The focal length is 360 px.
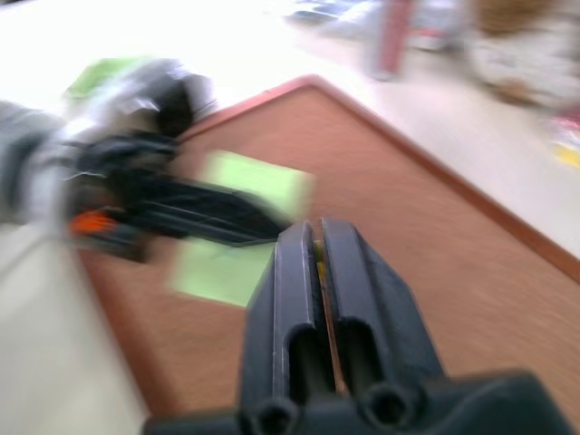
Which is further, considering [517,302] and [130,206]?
[517,302]

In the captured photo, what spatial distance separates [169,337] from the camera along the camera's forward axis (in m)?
0.22

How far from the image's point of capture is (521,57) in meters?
0.32

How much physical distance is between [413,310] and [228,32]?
50.3cm

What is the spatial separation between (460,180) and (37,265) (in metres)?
0.35

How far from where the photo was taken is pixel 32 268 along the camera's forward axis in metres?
0.25

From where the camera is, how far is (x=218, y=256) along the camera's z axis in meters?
0.17

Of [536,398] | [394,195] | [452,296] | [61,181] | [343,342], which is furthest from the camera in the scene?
[394,195]

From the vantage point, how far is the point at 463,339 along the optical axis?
0.24 meters

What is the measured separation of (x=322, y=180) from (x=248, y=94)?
0.477ft

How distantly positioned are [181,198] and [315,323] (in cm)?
11.8

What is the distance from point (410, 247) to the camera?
0.914 feet

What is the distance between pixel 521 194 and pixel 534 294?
4.15 inches

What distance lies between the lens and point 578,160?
1.075 feet

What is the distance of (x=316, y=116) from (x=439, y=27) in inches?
7.24

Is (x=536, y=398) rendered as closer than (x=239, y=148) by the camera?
Yes

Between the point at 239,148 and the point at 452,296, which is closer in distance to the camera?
the point at 452,296

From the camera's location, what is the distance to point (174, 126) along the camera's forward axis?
0.665 feet

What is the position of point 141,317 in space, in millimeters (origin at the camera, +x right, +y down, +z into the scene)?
(-93, 64, 228)

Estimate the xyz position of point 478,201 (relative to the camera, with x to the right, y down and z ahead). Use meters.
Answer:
(0.171, -0.015, 0.315)

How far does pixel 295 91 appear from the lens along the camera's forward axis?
1.288 feet

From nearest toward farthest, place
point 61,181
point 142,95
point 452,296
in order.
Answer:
1. point 61,181
2. point 142,95
3. point 452,296

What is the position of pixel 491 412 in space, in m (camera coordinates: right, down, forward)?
(0.025, 0.024, 0.043)
